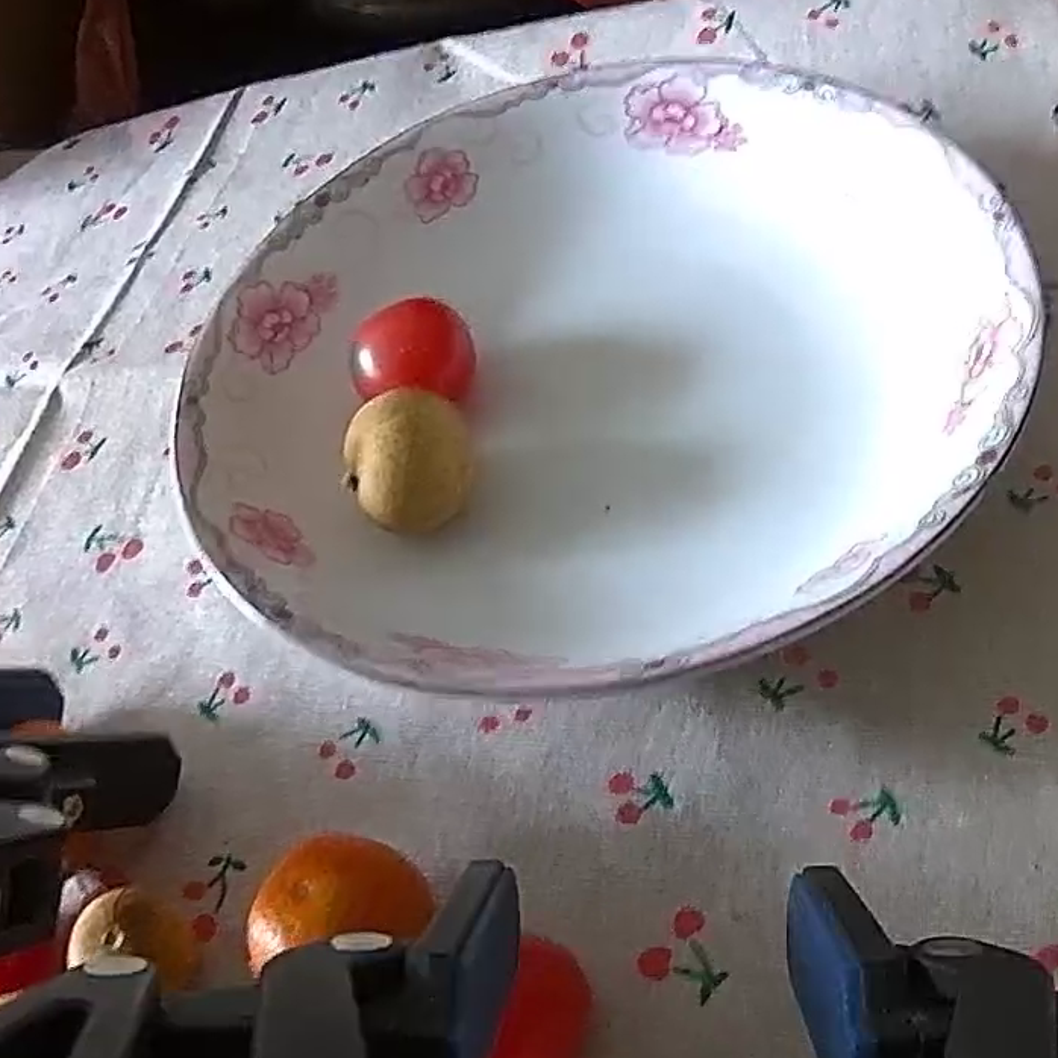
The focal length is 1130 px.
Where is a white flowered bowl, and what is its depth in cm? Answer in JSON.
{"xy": [755, 313], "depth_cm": 25.4}
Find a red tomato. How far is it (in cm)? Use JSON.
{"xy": [410, 346], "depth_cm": 23.7}
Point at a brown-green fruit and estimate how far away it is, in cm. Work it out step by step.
Position in the image: (410, 449)
Endpoints: (407, 388), (407, 532)
Size in the image = 532 − 388 = 144 px
True size ≈ 2.9 cm
Depth = focal length × true size / size in the image = 1130 × 2.9 / 144 = 22.8 cm
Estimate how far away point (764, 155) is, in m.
0.266
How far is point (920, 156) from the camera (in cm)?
23.8
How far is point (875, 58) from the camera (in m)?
0.292
